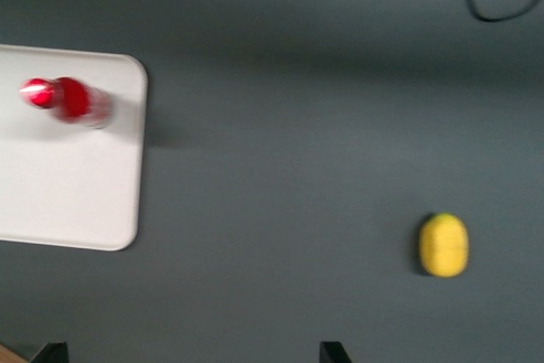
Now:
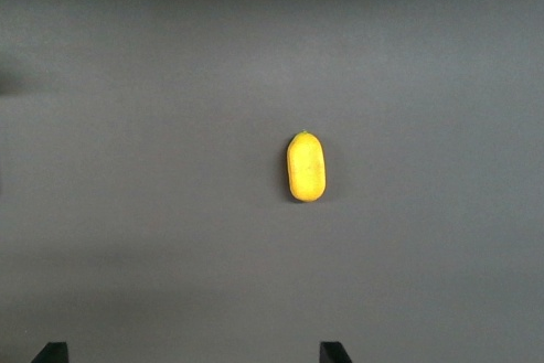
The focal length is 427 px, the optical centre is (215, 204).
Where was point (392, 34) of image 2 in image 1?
[536, 130]
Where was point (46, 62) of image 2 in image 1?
[208, 120]
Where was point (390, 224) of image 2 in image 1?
[511, 307]
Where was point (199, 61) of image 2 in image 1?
[352, 135]
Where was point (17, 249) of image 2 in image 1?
[148, 293]
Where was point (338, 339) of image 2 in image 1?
out of view
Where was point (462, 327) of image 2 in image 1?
out of view
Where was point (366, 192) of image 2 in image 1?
[493, 274]
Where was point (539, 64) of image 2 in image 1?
out of view
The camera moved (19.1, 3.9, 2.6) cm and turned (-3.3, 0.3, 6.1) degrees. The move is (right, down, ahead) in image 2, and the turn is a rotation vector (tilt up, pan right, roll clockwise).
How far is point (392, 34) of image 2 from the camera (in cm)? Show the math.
Match in image 1: (536, 130)
Lens distortion: small
Corrected for the turn = (536, 130) rotated by (3.3, -0.3, -6.1) degrees = (526, 71)
Shift in x = 526 - 392 = 134 px
Pixels from centre = 526 - 215 = 311 px
Depth = (focal length · move right - pixels from centre · move ahead) / shift = (427 · 19.1 - 311 · 2.6) / 134 = (8155.7 - 808.6) / 134 = 7347.1 / 134 = 54.8 cm
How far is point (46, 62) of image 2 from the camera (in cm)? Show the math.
Match in image 1: (208, 120)
Lens distortion: small
Corrected for the turn = (208, 120) rotated by (3.3, -0.3, -6.1) degrees = (195, 96)
Shift in x = 195 - 46 = 149 px
Pixels from centre = 195 - 215 = -20 px
Depth = (focal length · move right - pixels from centre · move ahead) / shift = (427 · 19.1 - (-20) · 2.6) / 149 = (8155.7 - (-52)) / 149 = 8207.7 / 149 = 55.1 cm
